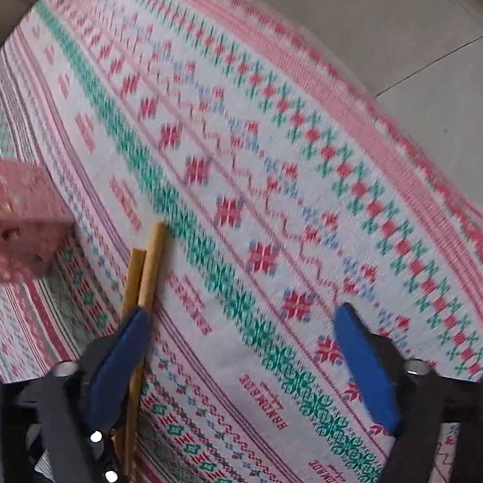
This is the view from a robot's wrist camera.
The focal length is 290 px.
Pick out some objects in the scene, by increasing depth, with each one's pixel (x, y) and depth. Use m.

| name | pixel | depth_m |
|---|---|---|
| wooden stick | [157, 237] | 0.158 |
| wooden stick | [134, 272] | 0.161 |

